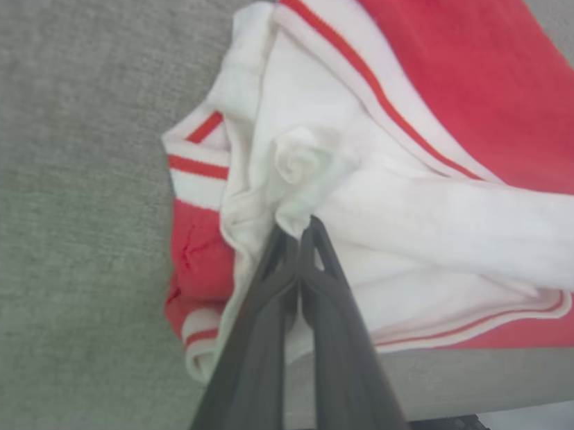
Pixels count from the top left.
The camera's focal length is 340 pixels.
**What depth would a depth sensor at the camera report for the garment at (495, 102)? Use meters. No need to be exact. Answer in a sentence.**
It's about 0.15 m away.

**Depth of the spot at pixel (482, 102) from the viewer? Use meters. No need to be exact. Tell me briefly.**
About 0.15 m from the camera.

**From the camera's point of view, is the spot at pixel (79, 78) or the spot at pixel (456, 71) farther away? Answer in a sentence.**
The spot at pixel (456, 71) is the more distant one.

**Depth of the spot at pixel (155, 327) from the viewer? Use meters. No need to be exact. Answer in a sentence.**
The spot at pixel (155, 327) sits about 0.11 m away.

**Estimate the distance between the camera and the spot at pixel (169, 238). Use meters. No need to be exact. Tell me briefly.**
Somewhere near 0.11 m.

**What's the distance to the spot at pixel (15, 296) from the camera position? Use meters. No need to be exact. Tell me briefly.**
Looks like 0.09 m.

